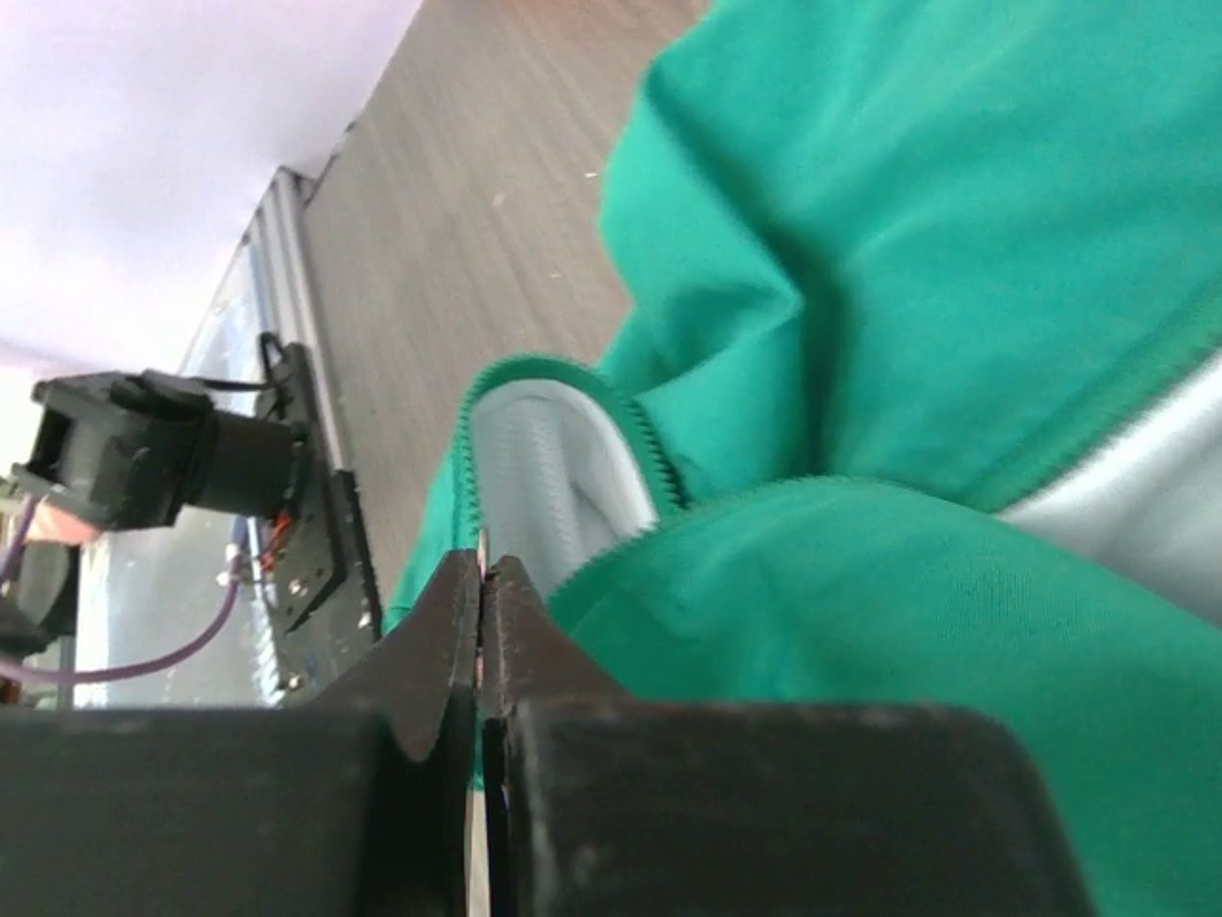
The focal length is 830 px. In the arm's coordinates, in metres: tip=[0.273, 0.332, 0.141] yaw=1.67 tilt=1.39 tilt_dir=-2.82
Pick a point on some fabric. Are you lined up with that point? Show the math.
Fabric: pixel (959, 209)
Going straight down, the gripper lands at: (617, 601)
Error right in the image ≈ 0.070 m
Error up in the image ≈ 0.079 m
Image right, in the arm's axes = (cos(yaw), sin(yaw)) = (cos(1.67), sin(1.67)) = (-0.099, 0.995)
Image up, in the arm's axes = (-sin(yaw), cos(yaw)) = (-0.995, -0.099)
Move = error right * image right + error up * image up = 0.070 * (-0.099, 0.995) + 0.079 * (-0.995, -0.099) = (-0.086, 0.062) m
Target = tip + move = (0.273, 0.332) + (-0.086, 0.062) = (0.187, 0.394) m
Length of the move = sqrt((-0.086)^2 + 0.062^2) = 0.106 m
Lined up (within 0.02 m)? 0.106 >= 0.02, so no
